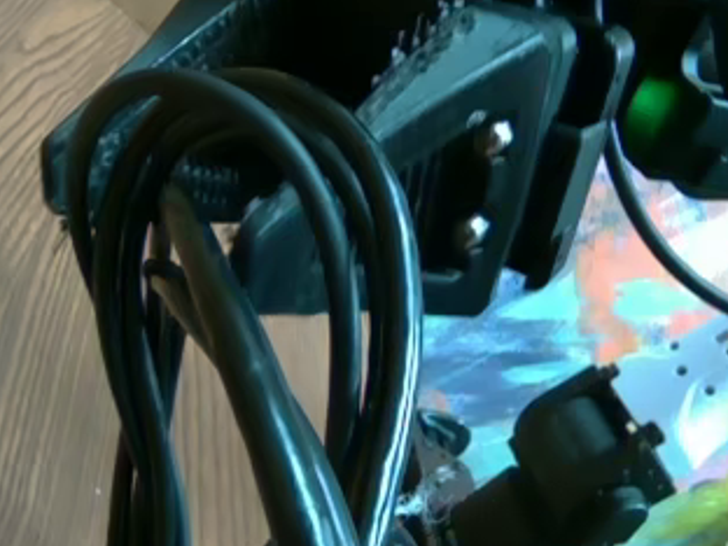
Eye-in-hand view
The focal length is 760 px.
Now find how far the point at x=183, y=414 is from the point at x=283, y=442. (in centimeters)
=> about 36.1 cm
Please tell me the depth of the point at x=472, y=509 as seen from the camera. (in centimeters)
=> about 47.1 cm
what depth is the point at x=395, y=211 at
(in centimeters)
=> about 9.4 cm
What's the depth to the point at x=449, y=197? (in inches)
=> about 6.4 in
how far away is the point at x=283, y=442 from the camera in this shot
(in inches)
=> about 2.9 in
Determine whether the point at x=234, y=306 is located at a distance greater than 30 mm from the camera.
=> yes
